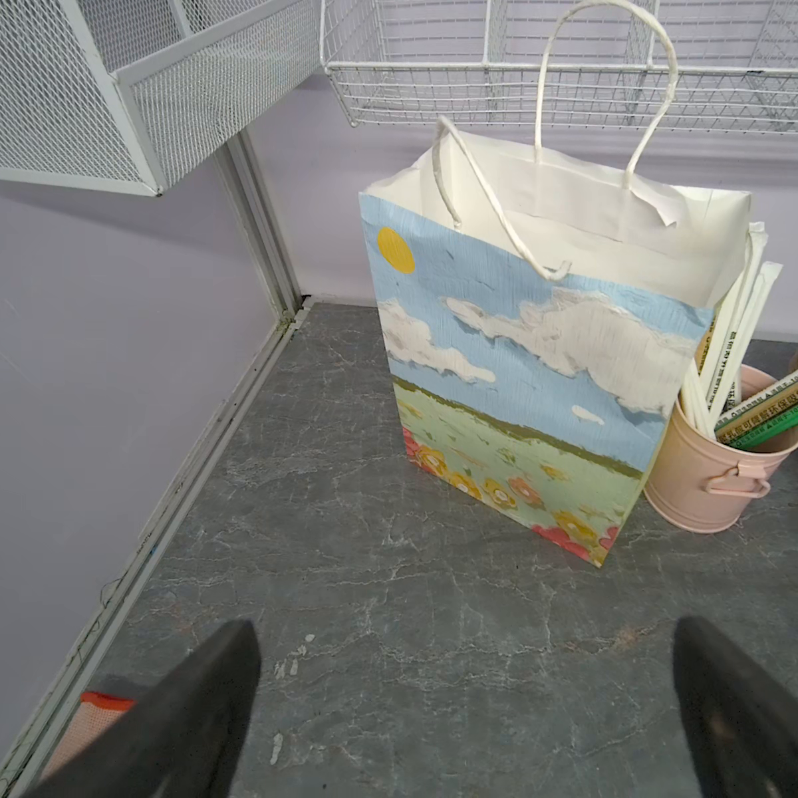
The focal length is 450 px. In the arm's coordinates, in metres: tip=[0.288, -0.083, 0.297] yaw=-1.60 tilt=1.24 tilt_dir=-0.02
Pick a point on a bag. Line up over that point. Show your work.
Bag: pixel (515, 364)
Where the gripper would land: (460, 796)
Gap right in the image ≈ 0.041 m
Gap up in the image ≈ 0.183 m
Image right, in the arm's axes = (cos(yaw), sin(yaw)) = (cos(-1.60), sin(-1.60)) = (-0.029, -1.000)
Image up, in the arm's axes = (-sin(yaw), cos(yaw)) = (1.000, -0.029)
Move = gap right × image right + gap up × image up = 0.041 × (-0.029, -1.000) + 0.183 × (1.000, -0.029) = (0.182, -0.046) m
Target = tip + move = (0.288, -0.083) + (0.182, -0.046) = (0.470, -0.129) m
Length of the move = √(0.182² + (-0.046)²) = 0.188 m
Lined up before the move (within 0.02 m)? 0.188 ≥ 0.02, so no
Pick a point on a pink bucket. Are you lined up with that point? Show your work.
Pink bucket: pixel (706, 480)
Where the gripper would land: (460, 796)
Gap right in the image ≈ 0.201 m
Gap up in the image ≈ 0.173 m
Image right, in the arm's axes = (cos(yaw), sin(yaw)) = (cos(-1.60), sin(-1.60)) = (-0.029, -1.000)
Image up, in the arm's axes = (-sin(yaw), cos(yaw)) = (1.000, -0.029)
Move = gap right × image right + gap up × image up = 0.201 × (-0.029, -1.000) + 0.173 × (1.000, -0.029) = (0.167, -0.206) m
Target = tip + move = (0.288, -0.083) + (0.167, -0.206) = (0.455, -0.289) m
Length of the move = √(0.167² + (-0.206)²) = 0.265 m
Lined up (within 0.02 m)? 0.265 ≥ 0.02, so no
